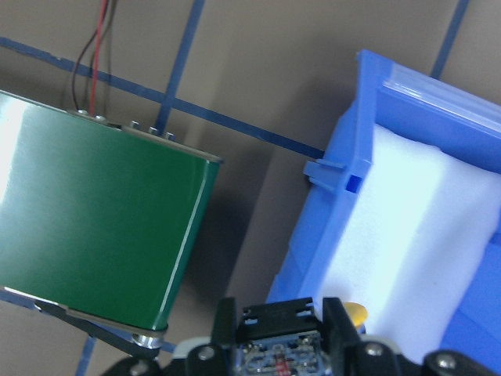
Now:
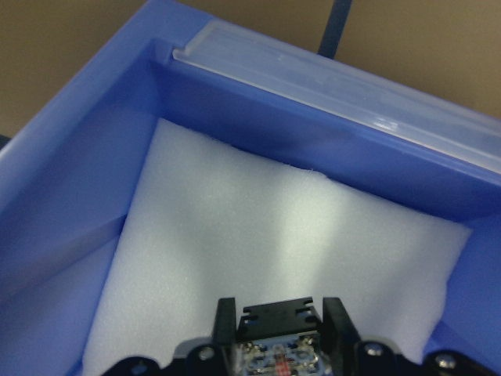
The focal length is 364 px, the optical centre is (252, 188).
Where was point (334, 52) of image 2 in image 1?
[440, 74]
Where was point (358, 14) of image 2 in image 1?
[454, 55]
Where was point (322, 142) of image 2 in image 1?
[446, 129]
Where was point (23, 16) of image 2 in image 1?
[257, 48]
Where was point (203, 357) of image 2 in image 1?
on the gripper
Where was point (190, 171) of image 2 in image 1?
hidden
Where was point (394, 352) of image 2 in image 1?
on the gripper
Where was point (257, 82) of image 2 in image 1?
[423, 98]
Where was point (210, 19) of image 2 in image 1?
[391, 62]
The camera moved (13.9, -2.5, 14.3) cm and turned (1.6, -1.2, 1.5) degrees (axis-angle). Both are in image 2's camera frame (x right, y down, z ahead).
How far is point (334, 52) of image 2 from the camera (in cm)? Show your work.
In image 1: (440, 74)
Lens distortion: small
Corrected for the turn = (440, 74) rotated by (-1.6, 1.2, -1.5) degrees = (445, 79)
Disparity in x = 445 - 334 = 111 px
Pixels from centre = 445 - 252 = 193 px
Depth = (focal length * move right - pixels from centre * move ahead) / disparity = (364 * 13.9 - 193 * 14.3) / 111 = (5059.6 - 2759.9) / 111 = 2299.7 / 111 = 20.7 cm
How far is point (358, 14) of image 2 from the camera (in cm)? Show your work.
In image 1: (454, 55)
Lens distortion: small
Corrected for the turn = (454, 55) rotated by (-1.6, 1.2, -1.5) degrees = (459, 60)
Disparity in x = 459 - 358 = 101 px
Pixels from centre = 459 - 252 = 207 px
Depth = (focal length * move right - pixels from centre * move ahead) / disparity = (364 * 13.9 - 207 * 14.3) / 101 = (5059.6 - 2960.1) / 101 = 2099.5 / 101 = 20.8 cm
